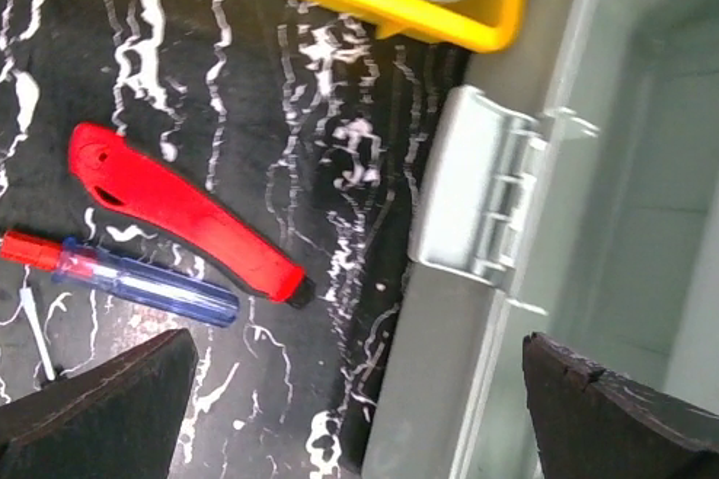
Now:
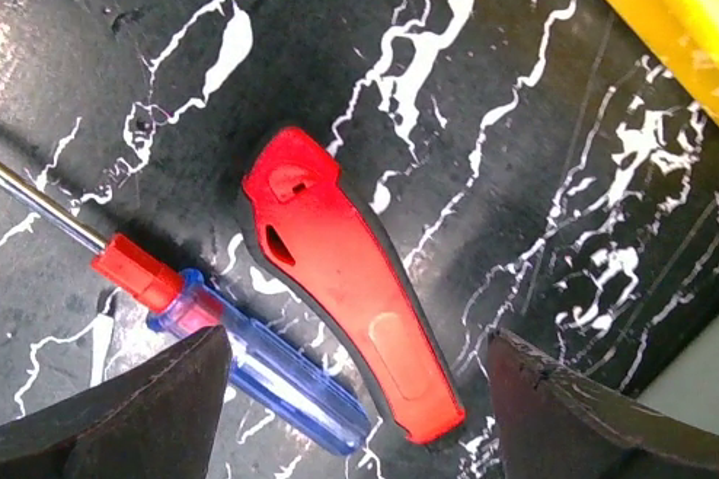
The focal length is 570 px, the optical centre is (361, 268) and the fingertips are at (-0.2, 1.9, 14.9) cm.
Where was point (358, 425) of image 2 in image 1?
[233, 303]
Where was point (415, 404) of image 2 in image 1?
[260, 272]
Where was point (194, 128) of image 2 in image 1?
[27, 154]
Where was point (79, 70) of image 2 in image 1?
out of view
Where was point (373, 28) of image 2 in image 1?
[106, 52]
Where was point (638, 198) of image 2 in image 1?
[343, 85]
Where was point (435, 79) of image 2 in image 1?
[163, 66]
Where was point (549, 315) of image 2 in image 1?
[328, 184]
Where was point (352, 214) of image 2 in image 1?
[148, 162]
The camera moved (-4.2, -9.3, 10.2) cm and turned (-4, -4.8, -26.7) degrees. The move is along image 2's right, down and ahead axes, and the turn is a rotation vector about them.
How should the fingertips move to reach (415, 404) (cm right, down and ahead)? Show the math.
Match in image 1: (260, 272)
Lens distortion: small
Without the rotation = (260, 272) rotated by (4, 4.8, 26.7) degrees = (325, 199)
Disparity in y = 199 - 404 = -205 px
Pixels from centre = 199 - 268 = -69 px
Depth = (focal length · move down - pixels from centre · move ahead) / disparity = (570 · (-9.3) - (-69) · 10.2) / (-205) = (-5301 - (-703.8)) / (-205) = -4597.2 / (-205) = 22.4 cm
Right of the camera = (x - centre x) · depth / focal length = (415 - 361) · 22.4 / 570 = 2.1 cm
Down from the camera = (y - centre y) · depth / focal length = (404 - 268) · 22.4 / 570 = 5.3 cm
Offset = (right, down, depth) - fingertips = (2.1, 5.3, 22.4) - (-0.2, 1.9, 14.9) = (2.3, 3.4, 7.5) cm
Between the fingers? no
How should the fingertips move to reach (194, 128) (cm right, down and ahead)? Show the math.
Match in image 1: (27, 154)
Lens distortion: small
Without the rotation = (27, 154) rotated by (4, 4.8, 26.7) degrees = (172, -8)
Disparity in y = -8 - 128 = -136 px
Pixels from centre = -8 - 268 = -276 px
Depth = (focal length · move down - pixels from centre · move ahead) / disparity = (570 · (-9.3) - (-276) · 10.2) / (-136) = (-5301 - (-2815.2)) / (-136) = -2485.8 / (-136) = 18.3 cm
Right of the camera = (x - centre x) · depth / focal length = (194 - 361) · 18.3 / 570 = -5.4 cm
Down from the camera = (y - centre y) · depth / focal length = (128 - 268) · 18.3 / 570 = -4.5 cm
Offset = (right, down, depth) - fingertips = (-5.4, -4.5, 18.3) - (-0.2, 1.9, 14.9) = (-5.2, -6.4, 3.4) cm
Between the fingers? no
